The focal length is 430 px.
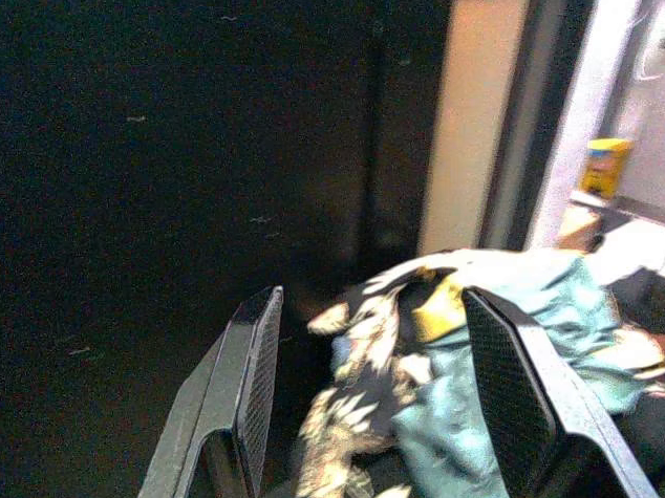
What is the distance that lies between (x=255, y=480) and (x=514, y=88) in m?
1.050

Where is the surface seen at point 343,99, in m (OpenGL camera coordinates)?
(0.010, 0.141, -0.400)

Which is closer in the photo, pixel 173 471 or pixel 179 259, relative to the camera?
pixel 173 471

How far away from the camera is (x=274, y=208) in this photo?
394 mm

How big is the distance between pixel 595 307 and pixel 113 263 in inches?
16.63

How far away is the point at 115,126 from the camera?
0.287 m

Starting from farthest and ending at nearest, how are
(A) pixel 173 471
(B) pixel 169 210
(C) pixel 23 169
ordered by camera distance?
(B) pixel 169 210 > (C) pixel 23 169 > (A) pixel 173 471

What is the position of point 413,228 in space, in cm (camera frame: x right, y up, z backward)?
(10.5, 2.7, -55.3)

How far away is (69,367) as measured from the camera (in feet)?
1.106

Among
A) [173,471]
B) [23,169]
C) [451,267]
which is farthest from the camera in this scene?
[451,267]

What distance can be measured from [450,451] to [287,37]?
1.111ft

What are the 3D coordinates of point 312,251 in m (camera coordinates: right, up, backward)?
(-0.022, -0.002, -0.443)

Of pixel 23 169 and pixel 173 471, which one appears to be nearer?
pixel 173 471

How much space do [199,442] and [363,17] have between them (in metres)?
0.398

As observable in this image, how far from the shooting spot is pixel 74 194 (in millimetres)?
288

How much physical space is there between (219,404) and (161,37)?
28.6 centimetres

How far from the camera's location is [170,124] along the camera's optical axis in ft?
1.011

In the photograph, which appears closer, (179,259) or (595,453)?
(595,453)

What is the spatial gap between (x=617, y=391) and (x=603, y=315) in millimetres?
108

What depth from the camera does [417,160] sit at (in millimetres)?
509

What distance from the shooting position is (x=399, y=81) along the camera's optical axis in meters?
0.441

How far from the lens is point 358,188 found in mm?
453

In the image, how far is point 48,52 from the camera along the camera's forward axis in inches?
9.84
